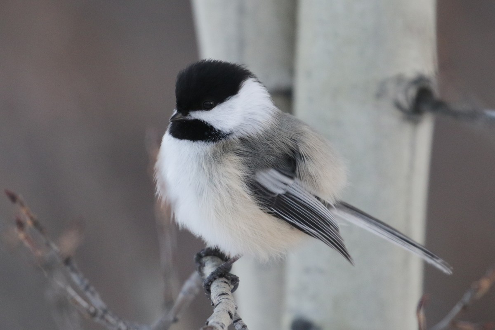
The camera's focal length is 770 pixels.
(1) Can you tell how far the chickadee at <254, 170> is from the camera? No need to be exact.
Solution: 27 cm
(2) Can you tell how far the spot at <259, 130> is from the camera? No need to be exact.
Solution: 27 cm
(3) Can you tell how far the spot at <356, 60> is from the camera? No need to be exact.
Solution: 27 cm
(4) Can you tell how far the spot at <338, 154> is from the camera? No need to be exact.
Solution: 28 cm
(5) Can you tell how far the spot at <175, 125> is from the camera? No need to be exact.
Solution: 27 cm
